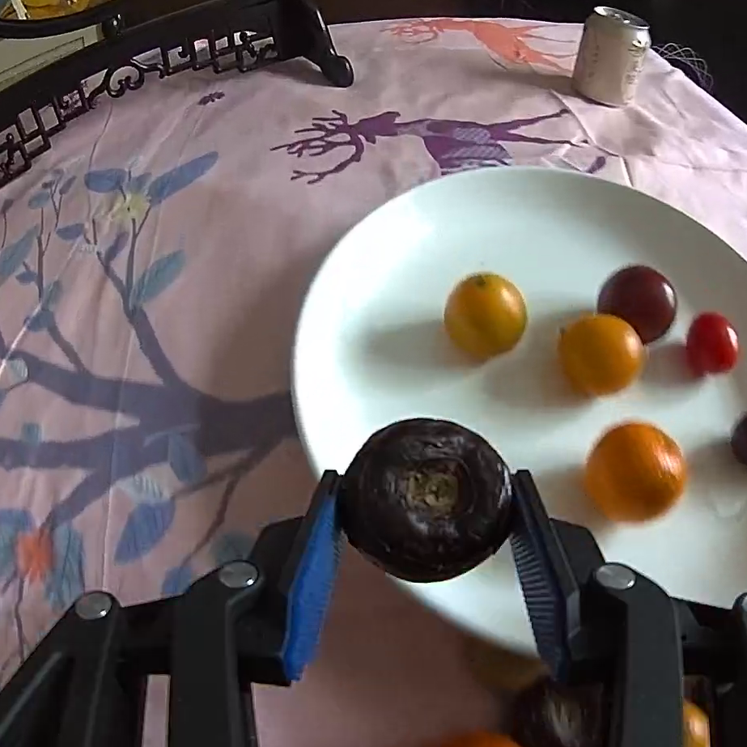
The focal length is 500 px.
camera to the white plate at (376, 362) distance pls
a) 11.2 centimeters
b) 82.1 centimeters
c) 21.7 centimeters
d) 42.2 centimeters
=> c
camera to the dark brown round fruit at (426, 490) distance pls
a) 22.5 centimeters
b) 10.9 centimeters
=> b
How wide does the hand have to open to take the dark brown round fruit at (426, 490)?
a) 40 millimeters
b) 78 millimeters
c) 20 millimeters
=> a
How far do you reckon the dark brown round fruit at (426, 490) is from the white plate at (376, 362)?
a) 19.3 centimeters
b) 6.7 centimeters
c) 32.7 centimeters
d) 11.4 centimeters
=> d
